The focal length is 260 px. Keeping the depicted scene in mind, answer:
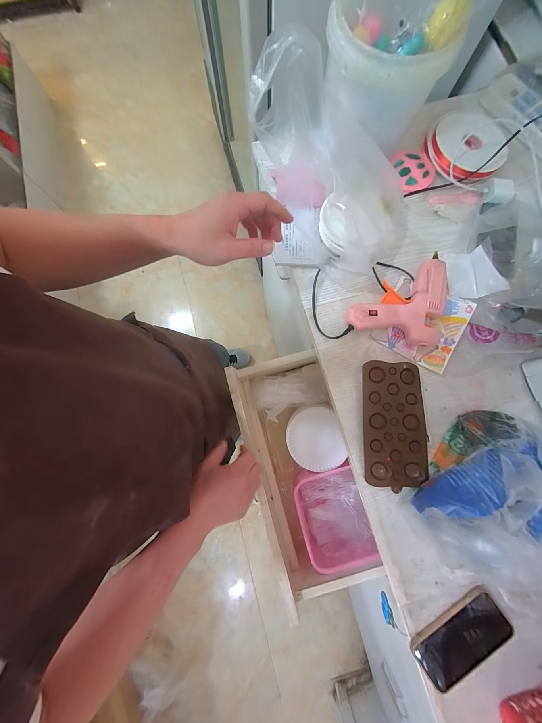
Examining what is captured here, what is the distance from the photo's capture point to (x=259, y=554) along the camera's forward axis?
49.50 inches

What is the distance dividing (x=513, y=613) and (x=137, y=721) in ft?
4.52

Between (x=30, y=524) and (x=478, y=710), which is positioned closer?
(x=30, y=524)

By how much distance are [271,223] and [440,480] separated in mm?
436

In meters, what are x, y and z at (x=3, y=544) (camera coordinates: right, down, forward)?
(-0.154, 0.105, 0.149)

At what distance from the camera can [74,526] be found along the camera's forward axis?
0.19m

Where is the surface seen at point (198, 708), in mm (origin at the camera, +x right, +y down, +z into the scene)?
(-312, 1494, 1118)

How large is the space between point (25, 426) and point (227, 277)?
1.53m

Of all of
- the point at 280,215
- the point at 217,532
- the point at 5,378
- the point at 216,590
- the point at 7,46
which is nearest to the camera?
the point at 5,378

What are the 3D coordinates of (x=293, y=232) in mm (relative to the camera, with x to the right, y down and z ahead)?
(44, -253, 509)

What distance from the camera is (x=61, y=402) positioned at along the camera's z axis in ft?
0.61

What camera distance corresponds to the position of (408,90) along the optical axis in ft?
1.29

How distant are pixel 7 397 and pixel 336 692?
179.1cm

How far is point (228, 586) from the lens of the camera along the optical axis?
1.19 metres

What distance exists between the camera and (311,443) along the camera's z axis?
1.803 ft

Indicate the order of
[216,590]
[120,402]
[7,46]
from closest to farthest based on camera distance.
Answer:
[120,402] → [216,590] → [7,46]

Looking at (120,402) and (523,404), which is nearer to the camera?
(120,402)

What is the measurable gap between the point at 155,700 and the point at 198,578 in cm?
36.5

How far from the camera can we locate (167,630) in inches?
45.58

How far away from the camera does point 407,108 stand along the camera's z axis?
0.42 meters

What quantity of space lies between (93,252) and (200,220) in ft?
0.44

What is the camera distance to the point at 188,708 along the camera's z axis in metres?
1.12
